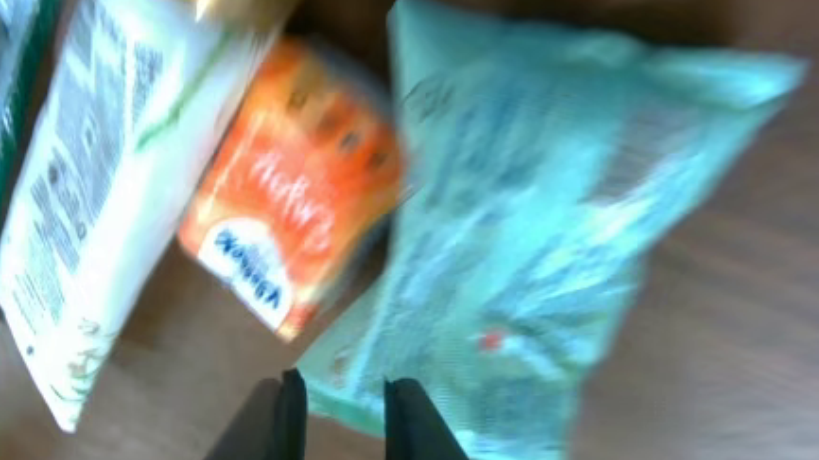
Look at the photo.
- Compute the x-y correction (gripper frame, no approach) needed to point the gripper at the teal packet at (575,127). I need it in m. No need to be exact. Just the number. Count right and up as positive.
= [0.05, 0.03]
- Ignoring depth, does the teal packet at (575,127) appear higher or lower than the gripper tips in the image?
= higher
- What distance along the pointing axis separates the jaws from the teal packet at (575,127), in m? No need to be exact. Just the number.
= 0.05
